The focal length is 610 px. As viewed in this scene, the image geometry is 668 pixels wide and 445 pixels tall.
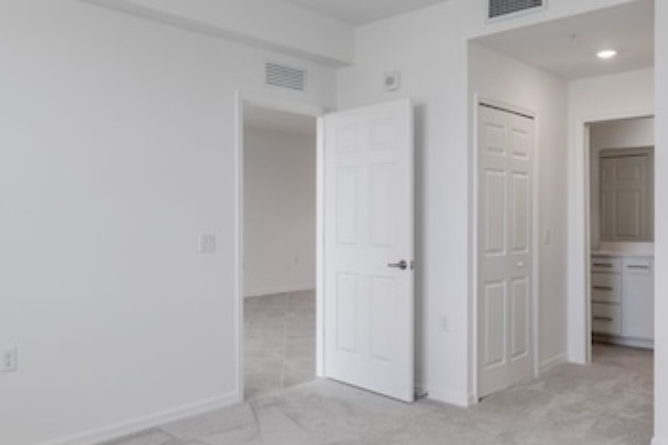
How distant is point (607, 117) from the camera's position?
5091 millimetres

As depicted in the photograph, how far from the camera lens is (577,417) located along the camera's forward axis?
387 cm

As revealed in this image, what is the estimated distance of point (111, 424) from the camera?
3395 mm

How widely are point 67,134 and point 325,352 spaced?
2536 millimetres

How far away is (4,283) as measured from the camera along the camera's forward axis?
117 inches

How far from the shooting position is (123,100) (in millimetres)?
3465

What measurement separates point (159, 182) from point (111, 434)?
1.47m

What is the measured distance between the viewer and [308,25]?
4.33 m

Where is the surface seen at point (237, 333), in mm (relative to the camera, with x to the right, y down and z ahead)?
(-653, 741, 4069)

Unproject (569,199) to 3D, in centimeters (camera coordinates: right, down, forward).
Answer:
(197, -19, 528)

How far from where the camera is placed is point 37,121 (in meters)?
3.10

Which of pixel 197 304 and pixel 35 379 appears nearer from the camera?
pixel 35 379

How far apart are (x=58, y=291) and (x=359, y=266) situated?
211cm

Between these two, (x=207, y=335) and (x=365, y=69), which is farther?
(x=365, y=69)

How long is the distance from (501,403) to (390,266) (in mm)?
1159

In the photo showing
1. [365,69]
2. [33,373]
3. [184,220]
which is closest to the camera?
[33,373]

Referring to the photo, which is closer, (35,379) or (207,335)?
(35,379)

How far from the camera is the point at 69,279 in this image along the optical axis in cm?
322

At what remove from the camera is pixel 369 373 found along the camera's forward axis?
441cm

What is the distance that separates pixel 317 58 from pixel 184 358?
2.34 meters

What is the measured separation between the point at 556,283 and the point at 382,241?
1747mm

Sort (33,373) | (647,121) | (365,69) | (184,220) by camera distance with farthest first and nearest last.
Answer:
(647,121), (365,69), (184,220), (33,373)

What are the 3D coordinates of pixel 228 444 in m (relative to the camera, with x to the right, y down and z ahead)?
(-0.59, 1.21, 3.33)
